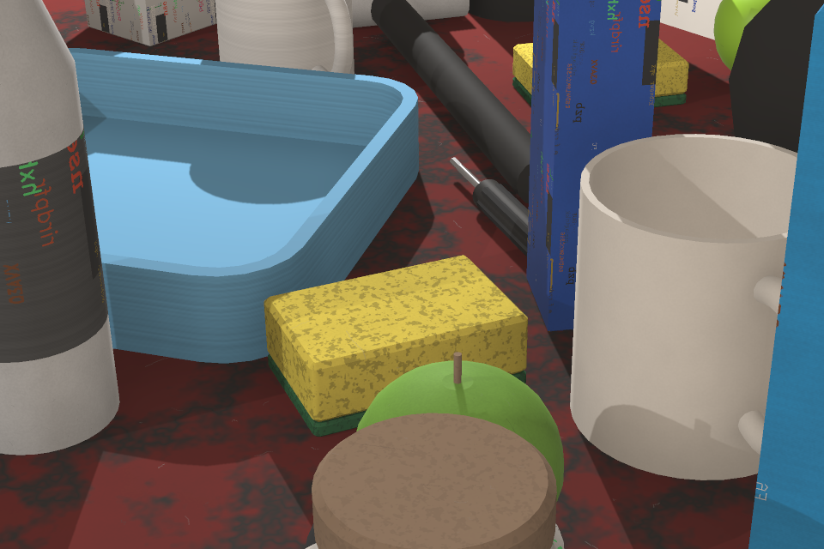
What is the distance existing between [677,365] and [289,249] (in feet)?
0.569

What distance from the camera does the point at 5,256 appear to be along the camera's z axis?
0.491 meters

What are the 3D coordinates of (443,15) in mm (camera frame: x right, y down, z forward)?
(21, -172, 955)

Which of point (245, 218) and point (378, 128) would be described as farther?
point (378, 128)

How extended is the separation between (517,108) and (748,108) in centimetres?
27.3

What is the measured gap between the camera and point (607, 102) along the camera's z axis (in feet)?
1.821

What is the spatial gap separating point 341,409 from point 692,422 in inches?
5.05

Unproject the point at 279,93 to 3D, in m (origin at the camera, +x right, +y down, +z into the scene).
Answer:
(-0.071, -0.097, 0.769)

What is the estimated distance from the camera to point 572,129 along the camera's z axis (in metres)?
0.559

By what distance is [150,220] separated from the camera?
69.3 centimetres

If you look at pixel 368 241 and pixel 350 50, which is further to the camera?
pixel 350 50

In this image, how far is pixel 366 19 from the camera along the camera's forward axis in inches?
36.92

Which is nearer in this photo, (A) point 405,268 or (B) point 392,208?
(A) point 405,268

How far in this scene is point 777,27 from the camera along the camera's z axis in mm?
536

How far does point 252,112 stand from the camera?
77.9cm

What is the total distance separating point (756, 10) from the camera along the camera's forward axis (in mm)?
808

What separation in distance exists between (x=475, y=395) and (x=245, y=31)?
40.6cm
